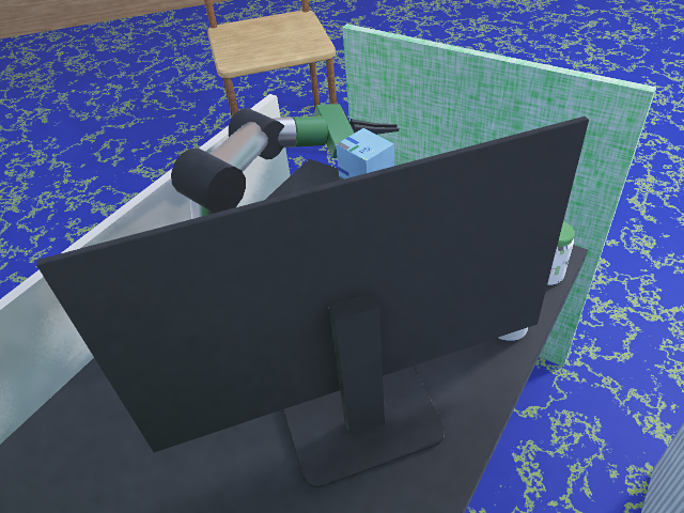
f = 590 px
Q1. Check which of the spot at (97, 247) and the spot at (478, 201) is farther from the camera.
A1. The spot at (478, 201)

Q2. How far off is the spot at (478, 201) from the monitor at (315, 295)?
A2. 0.214 metres

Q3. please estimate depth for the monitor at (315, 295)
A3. 0.681 metres

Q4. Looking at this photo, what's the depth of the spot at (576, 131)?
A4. 0.642 metres

